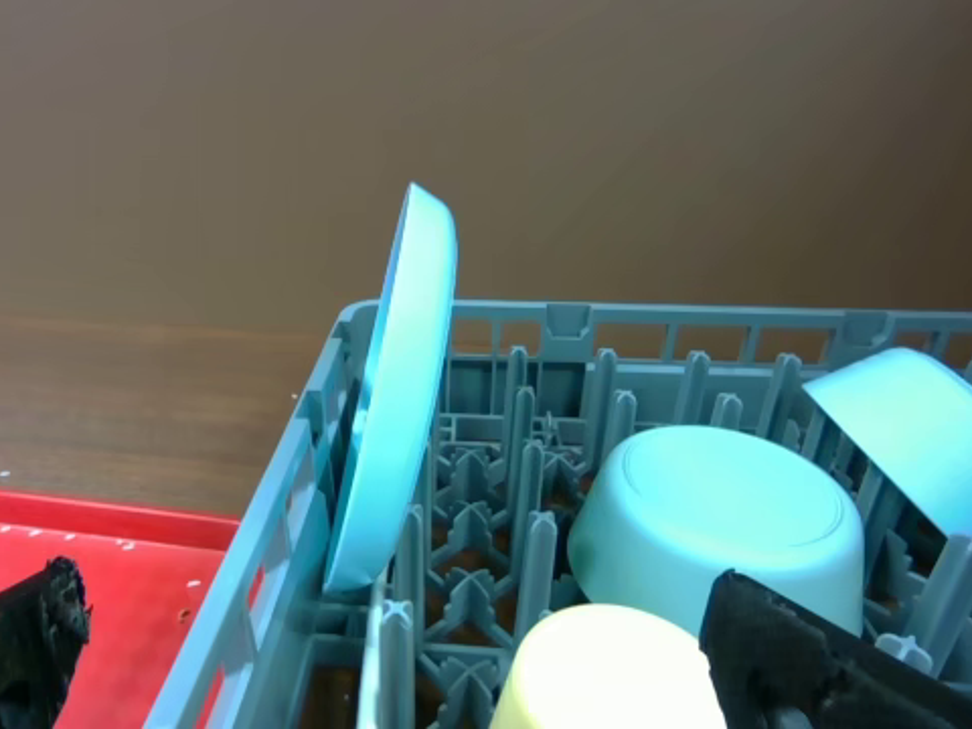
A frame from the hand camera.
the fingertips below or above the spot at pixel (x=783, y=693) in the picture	Above.
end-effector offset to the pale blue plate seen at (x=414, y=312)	Right by 0.006m, up by 0.003m, forward by 0.114m.
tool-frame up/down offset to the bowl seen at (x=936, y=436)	Down by 0.071m.
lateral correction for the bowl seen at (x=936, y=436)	Right.
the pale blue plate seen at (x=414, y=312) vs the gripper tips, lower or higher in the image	Higher.
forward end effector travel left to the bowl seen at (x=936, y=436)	0.166m.
